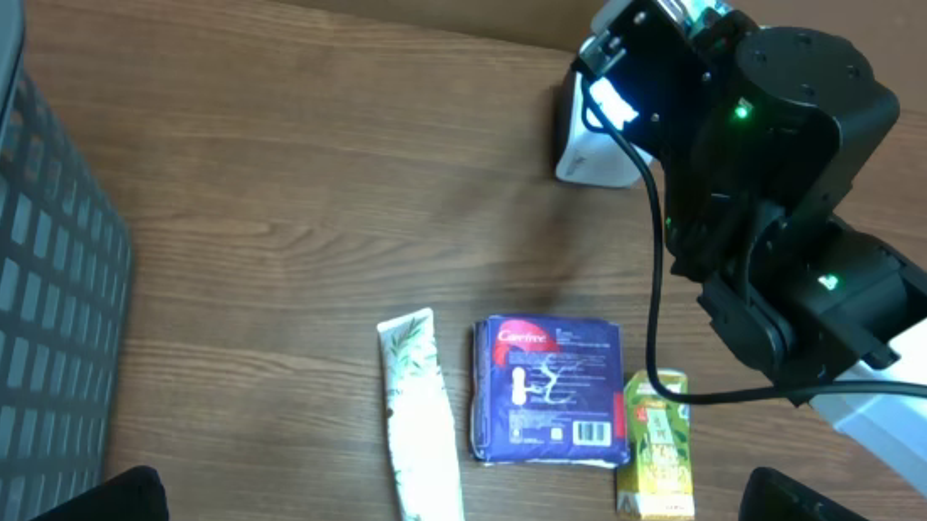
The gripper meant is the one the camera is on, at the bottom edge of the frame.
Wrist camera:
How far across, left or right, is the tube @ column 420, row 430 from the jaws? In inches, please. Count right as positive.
-0.8
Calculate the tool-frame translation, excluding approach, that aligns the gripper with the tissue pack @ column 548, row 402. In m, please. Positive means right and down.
(0.086, 0.202)
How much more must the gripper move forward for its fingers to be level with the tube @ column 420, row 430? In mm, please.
284
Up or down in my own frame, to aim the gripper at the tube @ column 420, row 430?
down
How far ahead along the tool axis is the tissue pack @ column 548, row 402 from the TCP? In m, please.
0.304
